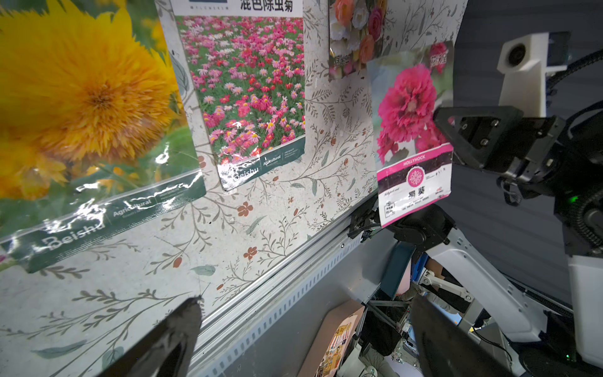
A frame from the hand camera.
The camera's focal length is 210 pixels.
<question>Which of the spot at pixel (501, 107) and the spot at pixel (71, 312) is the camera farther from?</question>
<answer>The spot at pixel (501, 107)</answer>
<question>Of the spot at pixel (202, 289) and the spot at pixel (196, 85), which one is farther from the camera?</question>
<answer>The spot at pixel (202, 289)</answer>
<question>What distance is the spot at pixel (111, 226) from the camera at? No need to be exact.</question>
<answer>15 cm</answer>
